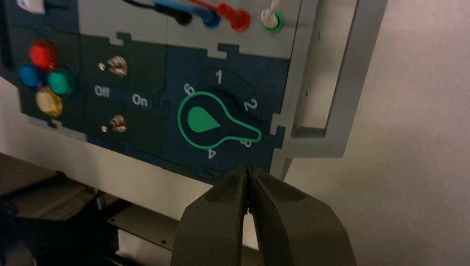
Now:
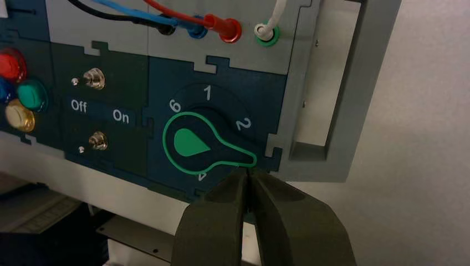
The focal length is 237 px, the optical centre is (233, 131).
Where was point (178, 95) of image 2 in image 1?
[192, 79]
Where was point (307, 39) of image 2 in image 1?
[309, 25]
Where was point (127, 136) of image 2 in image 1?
[144, 118]
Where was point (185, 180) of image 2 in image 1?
[196, 158]
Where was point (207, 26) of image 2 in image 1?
[220, 13]
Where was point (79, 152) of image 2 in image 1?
[102, 132]
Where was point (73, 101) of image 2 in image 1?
[97, 87]
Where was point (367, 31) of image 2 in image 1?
[361, 19]
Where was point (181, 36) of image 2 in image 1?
[197, 26]
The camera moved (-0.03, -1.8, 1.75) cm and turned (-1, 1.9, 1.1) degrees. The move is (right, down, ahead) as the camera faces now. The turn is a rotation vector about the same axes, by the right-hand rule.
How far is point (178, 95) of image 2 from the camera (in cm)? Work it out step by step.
Match in image 1: (192, 79)
Lens distortion: small
With the camera's turn undone = (192, 79) rotated by (1, -1.9, -1.1) degrees = (183, 75)
Disparity in y = 75 − 95 = -20 px
Pixels from centre = 75 − 131 = -56 px
Depth = (focal length × move down − pixels from centre × move ahead) / disparity = (237 × (-1.8) − (-56) × 1.75) / (-20) = (-426.6 − (-98)) / (-20) = -328.6 / (-20) = 16.4 cm
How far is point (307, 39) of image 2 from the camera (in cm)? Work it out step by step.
Match in image 1: (309, 25)
Lens distortion: small
With the camera's turn undone = (309, 25) rotated by (1, -1.9, -1.1) degrees = (299, 20)
Disparity in y = 20 − 39 = -19 px
Pixels from centre = 20 − 131 = -111 px
Depth = (focal length × move down − pixels from centre × move ahead) / disparity = (237 × (-1.8) − (-111) × 1.75) / (-19) = (-426.6 − (-194.25)) / (-19) = -232.35 / (-19) = 12.2 cm
